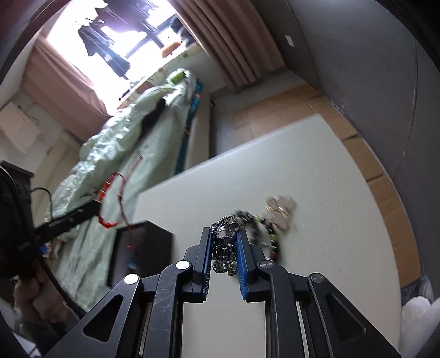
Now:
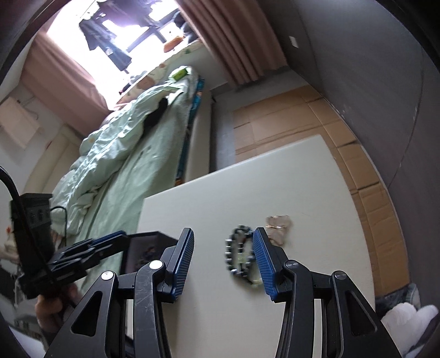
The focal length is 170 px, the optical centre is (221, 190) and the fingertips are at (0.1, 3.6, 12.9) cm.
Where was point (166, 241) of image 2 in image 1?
[156, 232]
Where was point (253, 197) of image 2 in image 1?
[252, 180]
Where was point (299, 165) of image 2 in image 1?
[300, 144]
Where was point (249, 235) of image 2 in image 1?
[248, 220]
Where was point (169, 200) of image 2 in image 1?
[164, 193]
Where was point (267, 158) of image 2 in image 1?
[266, 141]
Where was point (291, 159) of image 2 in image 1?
[292, 140]
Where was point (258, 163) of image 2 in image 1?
[256, 146]
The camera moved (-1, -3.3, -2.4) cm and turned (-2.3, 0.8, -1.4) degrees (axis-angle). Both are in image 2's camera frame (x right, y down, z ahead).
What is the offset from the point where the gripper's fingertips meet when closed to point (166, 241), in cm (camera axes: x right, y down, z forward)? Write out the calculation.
In image 1: (156, 232)
Lens distortion: small
Without the rotation = (156, 232) rotated by (2.3, -0.8, 1.4) degrees = (153, 223)
Shift in y = 223 - 241 = -18 px
Pixels from centre = 223 - 190 = 33 px
Depth = (focal length · move down - pixels from centre · move ahead) / shift = (170 · (-3.3) - 33 · (-2.4)) / (-18) = (-561 - (-79.2)) / (-18) = -481.8 / (-18) = 26.8 cm
Right of the camera ≈ -9.4 cm
Down from the camera ≈ 8.7 cm
Offset = (right, down, depth) - fingertips = (-9.4, 8.7, 26.8) - (0.1, 3.6, 12.9) = (-9.5, 5.1, 13.9) cm
Between the fingers? no
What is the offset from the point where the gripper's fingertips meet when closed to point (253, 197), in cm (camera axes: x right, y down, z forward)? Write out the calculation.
In image 1: (252, 180)
Lens distortion: small
Without the rotation = (252, 180) rotated by (2.3, -0.8, 1.4) degrees = (250, 174)
Shift in y = 174 - 197 = -23 px
Pixels from centre = 174 - 190 = -16 px
Depth = (focal length · move down - pixels from centre · move ahead) / shift = (170 · (-3.3) - (-16) · (-2.4)) / (-23) = (-561 - 38.4) / (-23) = -599.4 / (-23) = 26.1 cm
Right of the camera ≈ 5.0 cm
Down from the camera ≈ 1.2 cm
Offset = (right, down, depth) - fingertips = (5.0, 1.2, 26.1) - (0.1, 3.6, 12.9) = (4.9, -2.4, 13.2) cm
Between the fingers? no
